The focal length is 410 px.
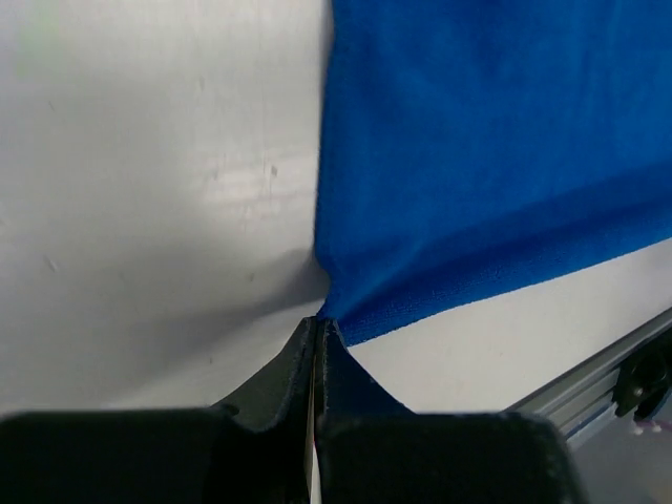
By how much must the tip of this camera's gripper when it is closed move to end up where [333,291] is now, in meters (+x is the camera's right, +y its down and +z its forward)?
(0.004, -0.010, 0.019)

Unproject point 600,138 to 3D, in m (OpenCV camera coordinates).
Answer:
(0.140, -0.064, 0.221)

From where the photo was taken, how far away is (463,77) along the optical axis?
168 mm

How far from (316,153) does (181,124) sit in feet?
0.155

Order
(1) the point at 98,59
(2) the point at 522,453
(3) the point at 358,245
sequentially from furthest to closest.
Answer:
(3) the point at 358,245
(1) the point at 98,59
(2) the point at 522,453

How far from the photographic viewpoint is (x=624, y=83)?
0.704ft

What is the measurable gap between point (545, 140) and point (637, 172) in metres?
0.091

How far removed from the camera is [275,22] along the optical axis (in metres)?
0.127

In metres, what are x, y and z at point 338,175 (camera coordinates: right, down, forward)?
(-0.002, -0.031, 0.158)

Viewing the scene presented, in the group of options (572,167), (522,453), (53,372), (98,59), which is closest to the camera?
(522,453)

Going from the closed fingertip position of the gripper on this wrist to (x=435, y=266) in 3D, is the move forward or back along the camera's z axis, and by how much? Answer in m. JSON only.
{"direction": "forward", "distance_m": 0.047}

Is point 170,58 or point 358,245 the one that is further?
point 358,245

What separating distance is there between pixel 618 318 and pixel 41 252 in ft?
1.314

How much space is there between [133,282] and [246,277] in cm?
3.8

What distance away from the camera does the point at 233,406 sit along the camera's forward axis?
0.242 ft

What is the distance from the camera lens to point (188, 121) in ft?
0.406

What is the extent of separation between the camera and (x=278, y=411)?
0.230 ft

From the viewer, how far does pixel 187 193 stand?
0.131 metres

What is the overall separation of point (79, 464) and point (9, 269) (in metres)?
0.112

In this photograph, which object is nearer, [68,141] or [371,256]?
[68,141]

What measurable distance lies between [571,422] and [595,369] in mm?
58

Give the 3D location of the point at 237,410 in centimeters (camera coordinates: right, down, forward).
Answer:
(-1.8, 2.7, 7.1)

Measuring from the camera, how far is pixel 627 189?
0.248 m

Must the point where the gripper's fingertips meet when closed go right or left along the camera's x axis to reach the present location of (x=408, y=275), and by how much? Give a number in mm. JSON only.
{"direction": "right", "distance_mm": 39}

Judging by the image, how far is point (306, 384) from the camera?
8.8 cm

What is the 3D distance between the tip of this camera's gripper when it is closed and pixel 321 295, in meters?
0.026
